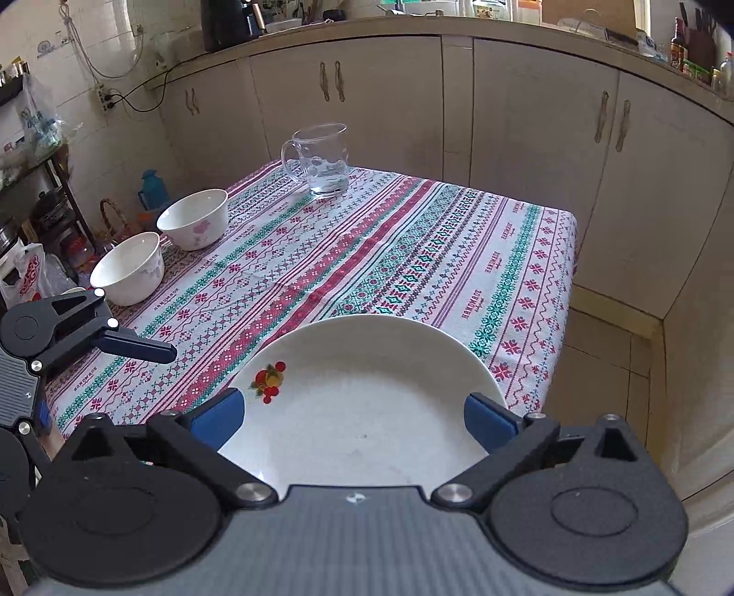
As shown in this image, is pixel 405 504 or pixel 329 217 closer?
pixel 405 504

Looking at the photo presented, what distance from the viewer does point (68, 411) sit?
0.263 meters

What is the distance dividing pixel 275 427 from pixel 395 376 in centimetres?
9.2

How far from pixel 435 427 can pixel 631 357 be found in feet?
3.317

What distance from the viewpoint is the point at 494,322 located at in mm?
287

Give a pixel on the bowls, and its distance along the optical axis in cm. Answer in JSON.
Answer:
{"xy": [139, 269], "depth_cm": 33.5}

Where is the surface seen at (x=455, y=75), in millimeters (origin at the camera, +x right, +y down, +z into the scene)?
(268, -639, 721)

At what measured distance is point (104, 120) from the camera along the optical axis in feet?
3.907

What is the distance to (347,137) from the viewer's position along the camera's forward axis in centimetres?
105.4

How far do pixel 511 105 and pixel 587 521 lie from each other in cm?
95.1

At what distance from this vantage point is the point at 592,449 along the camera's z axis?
64 millimetres

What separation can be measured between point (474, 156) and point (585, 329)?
64.1 cm

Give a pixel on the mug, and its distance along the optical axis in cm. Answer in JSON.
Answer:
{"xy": [324, 161], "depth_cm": 44.7}

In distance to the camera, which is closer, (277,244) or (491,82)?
(277,244)

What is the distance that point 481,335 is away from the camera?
281mm

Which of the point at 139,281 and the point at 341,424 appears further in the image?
the point at 139,281

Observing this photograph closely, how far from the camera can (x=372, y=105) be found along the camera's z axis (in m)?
0.921

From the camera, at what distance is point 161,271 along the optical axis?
382 mm

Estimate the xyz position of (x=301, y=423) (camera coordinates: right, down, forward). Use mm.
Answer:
(-37, 75, 227)

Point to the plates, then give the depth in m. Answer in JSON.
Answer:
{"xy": [367, 404], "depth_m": 0.233}
